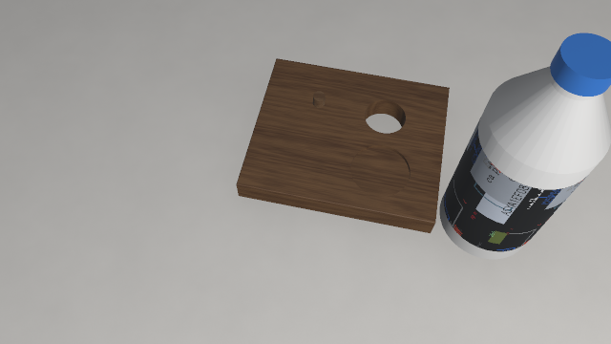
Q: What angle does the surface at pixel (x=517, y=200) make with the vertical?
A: 0 deg
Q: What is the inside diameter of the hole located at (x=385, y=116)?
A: 3.3 centimetres
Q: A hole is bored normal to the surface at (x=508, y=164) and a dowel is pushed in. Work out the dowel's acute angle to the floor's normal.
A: 90 deg
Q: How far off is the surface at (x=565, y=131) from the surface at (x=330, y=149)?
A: 18.4 centimetres
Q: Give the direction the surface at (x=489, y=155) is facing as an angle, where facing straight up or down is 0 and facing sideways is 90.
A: 90 deg
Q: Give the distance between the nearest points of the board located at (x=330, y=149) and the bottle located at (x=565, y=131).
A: 0.5 centimetres
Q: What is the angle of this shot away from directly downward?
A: 31 deg
